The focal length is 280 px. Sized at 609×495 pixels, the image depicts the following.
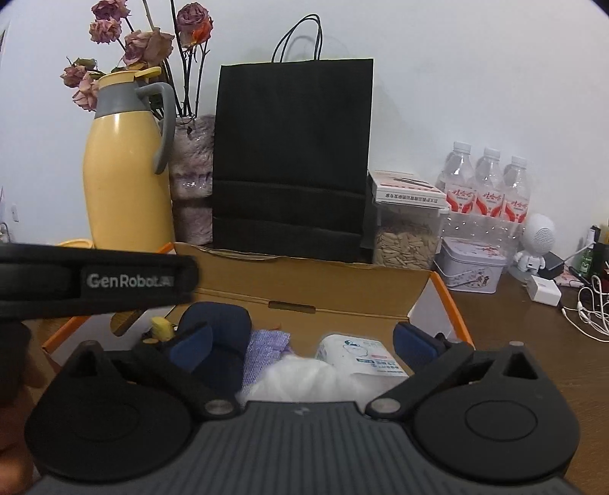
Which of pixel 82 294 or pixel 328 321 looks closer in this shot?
pixel 82 294

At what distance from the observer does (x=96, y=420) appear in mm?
41

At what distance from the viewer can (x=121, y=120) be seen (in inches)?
11.47

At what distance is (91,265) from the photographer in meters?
0.084

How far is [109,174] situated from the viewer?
11.79 inches

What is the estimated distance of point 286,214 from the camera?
443mm

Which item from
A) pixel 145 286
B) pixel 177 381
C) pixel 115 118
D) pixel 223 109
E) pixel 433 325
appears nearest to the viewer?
pixel 177 381

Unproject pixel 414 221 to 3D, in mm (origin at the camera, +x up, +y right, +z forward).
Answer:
(49, 161, 391)

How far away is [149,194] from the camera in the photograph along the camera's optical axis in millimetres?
343

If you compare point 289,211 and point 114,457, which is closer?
point 114,457

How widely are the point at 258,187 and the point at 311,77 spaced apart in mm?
191

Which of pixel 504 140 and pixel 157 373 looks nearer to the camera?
pixel 157 373

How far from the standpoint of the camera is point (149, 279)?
3.93 inches

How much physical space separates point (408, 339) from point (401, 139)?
44.1 cm

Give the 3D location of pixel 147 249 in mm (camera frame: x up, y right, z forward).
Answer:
(7, -223, 361)

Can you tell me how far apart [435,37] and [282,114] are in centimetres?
32.8

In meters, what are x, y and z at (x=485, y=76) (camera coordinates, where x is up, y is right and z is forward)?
(0.328, 0.335, 0.365)

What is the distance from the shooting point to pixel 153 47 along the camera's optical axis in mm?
294

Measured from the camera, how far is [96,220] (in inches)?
12.63

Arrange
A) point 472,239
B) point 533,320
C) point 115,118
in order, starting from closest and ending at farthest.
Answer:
point 115,118, point 533,320, point 472,239

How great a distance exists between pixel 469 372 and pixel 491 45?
0.586 m

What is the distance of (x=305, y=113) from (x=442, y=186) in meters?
0.263

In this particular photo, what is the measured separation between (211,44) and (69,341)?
57.4cm
